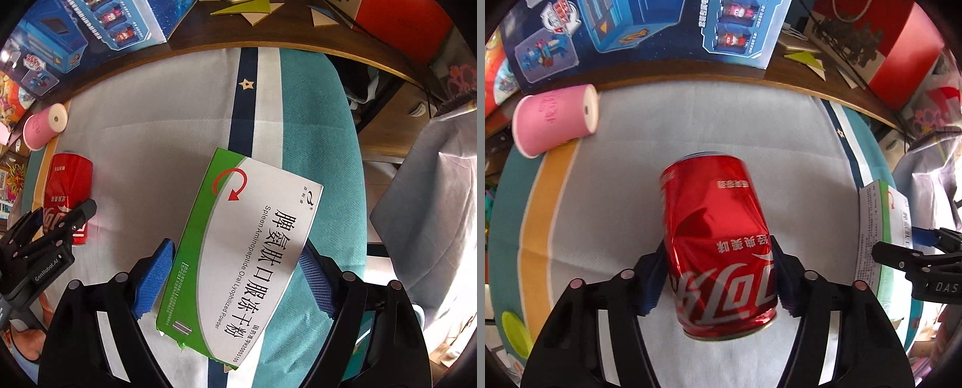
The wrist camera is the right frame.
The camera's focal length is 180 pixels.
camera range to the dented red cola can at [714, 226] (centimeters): 8.4
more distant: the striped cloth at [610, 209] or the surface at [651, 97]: surface at [651, 97]
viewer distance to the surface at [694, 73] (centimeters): 17.7
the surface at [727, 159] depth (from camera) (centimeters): 10.5
